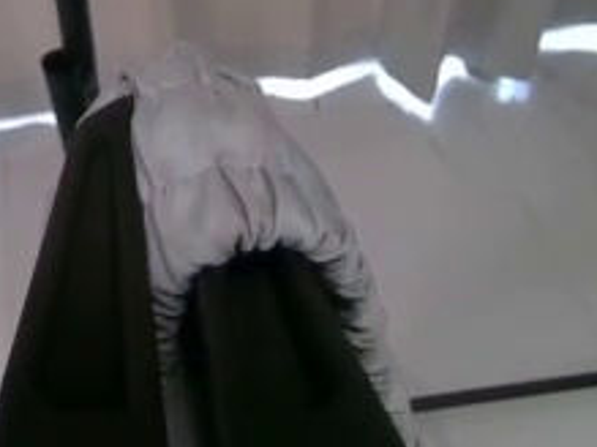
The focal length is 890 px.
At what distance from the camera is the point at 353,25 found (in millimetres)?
1544

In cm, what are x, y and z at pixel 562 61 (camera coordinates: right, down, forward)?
(44.6, -28.7, 168.2)

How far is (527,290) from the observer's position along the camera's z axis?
1400 millimetres

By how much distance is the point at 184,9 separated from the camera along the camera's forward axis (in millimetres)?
1370

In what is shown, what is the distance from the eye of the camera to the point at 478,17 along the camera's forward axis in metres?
1.55

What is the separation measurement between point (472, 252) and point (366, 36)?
413 millimetres

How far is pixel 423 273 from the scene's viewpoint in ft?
4.61

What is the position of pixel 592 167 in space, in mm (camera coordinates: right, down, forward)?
(448, -93, 1544)

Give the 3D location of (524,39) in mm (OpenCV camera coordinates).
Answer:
(357, -304, 1558)

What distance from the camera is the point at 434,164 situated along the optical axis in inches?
60.27

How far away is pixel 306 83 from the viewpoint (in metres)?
1.59

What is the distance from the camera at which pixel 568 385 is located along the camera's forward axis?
1.31m

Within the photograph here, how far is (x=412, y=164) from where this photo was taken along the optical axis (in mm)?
1528
